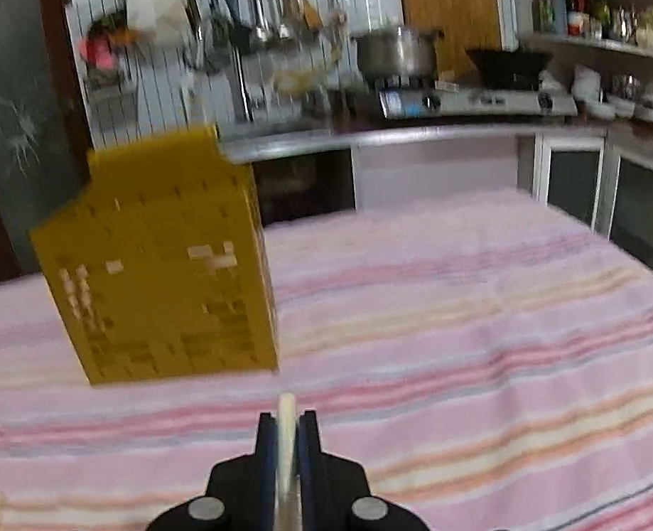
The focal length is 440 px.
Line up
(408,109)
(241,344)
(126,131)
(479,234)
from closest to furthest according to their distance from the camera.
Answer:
(241,344) < (479,234) < (408,109) < (126,131)

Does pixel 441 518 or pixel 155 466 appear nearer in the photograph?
pixel 441 518

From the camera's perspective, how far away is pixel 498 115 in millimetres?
1191

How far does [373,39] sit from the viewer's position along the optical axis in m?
1.167

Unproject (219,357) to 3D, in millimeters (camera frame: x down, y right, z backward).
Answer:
(63, -73, -292)

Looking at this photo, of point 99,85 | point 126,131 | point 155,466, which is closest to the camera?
point 155,466

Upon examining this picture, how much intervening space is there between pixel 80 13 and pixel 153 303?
1513mm

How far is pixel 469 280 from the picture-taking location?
1.234ft

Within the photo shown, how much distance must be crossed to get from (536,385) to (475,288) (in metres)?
0.129

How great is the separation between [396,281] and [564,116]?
1.270 meters

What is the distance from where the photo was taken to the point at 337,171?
1.149 metres

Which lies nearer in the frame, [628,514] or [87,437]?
[628,514]

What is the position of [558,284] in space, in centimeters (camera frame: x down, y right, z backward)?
(1.2, 20.6, -35.1)

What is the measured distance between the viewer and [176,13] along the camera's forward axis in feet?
3.928

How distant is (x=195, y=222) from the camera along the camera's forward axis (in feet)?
0.831

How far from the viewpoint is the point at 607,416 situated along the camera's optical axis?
0.216m

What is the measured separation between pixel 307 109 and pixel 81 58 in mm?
849

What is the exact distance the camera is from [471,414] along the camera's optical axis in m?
0.240

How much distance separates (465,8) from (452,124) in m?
0.777

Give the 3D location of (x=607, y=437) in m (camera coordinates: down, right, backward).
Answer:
(0.094, 0.168, -0.203)

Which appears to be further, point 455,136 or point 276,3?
point 276,3

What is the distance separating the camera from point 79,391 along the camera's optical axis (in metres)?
0.286

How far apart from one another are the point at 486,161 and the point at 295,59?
28.94 inches
